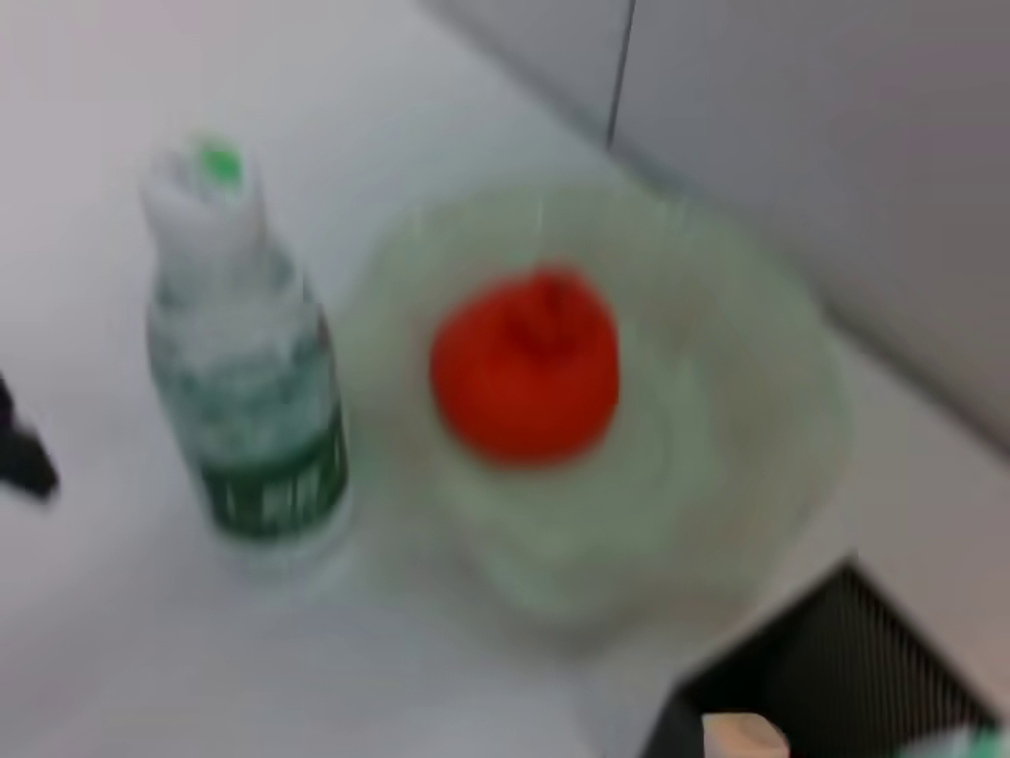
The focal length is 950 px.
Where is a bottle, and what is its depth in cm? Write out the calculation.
Location: (240, 351)
Edges: (156, 379), (325, 323)
Span in pixels = √((325 - 156)² + (379 - 323)²) = 178 px
Real span ≈ 5.6 cm
Depth = focal length · real span / span in pixels = 950 · 5.6 / 178 = 29.9 cm
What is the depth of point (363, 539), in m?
0.40
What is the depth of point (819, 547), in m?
0.41
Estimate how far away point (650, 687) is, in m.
0.37
